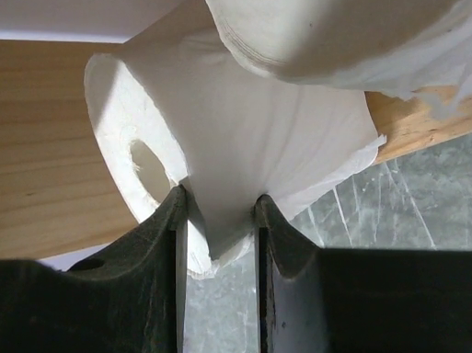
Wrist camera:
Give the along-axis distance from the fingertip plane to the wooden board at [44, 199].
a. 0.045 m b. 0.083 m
b
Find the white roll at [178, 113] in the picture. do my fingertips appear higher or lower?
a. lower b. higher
a
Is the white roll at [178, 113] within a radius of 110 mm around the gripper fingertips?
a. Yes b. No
a
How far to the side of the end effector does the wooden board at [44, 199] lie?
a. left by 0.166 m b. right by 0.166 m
a
